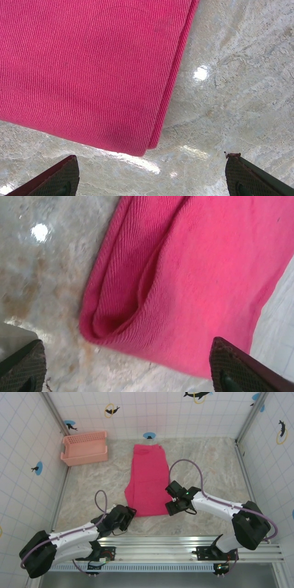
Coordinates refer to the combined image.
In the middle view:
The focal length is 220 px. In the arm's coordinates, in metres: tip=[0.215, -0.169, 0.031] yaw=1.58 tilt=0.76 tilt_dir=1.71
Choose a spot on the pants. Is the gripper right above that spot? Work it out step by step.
Pants: pixel (198, 244)
Going straight down, the gripper lands at: (116, 343)
Offset right in the picture ≈ 0.080 m
Offset up in the picture ≈ 0.029 m
Picture right, in the arm's axes = (cos(yaw), sin(yaw)) = (cos(1.58), sin(1.58)) = (-0.009, 1.000)
Picture up, in the arm's axes = (-sin(yaw), cos(yaw)) = (-1.000, -0.009)
Move = offset right × picture right + offset up × picture up = 0.080 × (-0.009, 1.000) + 0.029 × (-1.000, -0.009) = (-0.030, 0.080) m
Goal = tip + move = (0.215, -0.169) + (-0.030, 0.080) = (0.185, -0.089) m
Distance to move = √((-0.030)² + 0.080²) = 0.085 m
Lined up (within 0.02 m)? 0.085 ≥ 0.02, so no
